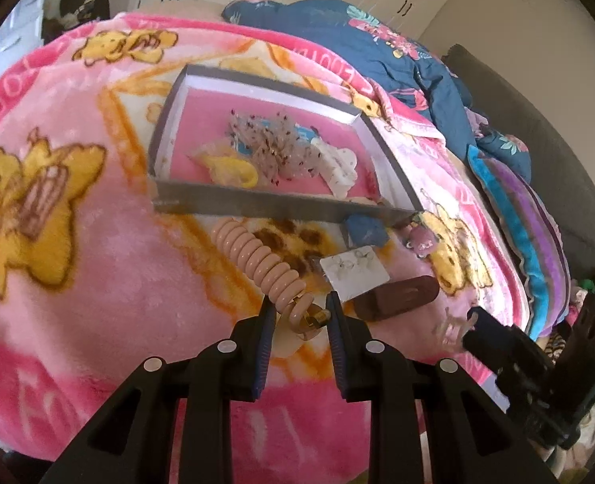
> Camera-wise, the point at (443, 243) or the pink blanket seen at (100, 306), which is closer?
the pink blanket seen at (100, 306)
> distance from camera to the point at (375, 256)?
approximately 22.2 centimetres
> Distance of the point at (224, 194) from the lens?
approximately 17.4 centimetres
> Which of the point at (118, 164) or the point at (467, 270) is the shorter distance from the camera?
the point at (118, 164)
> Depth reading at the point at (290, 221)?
approximately 22.4 centimetres
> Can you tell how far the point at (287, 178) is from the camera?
approximately 24.1 centimetres
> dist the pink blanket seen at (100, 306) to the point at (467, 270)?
approximately 43.2 centimetres
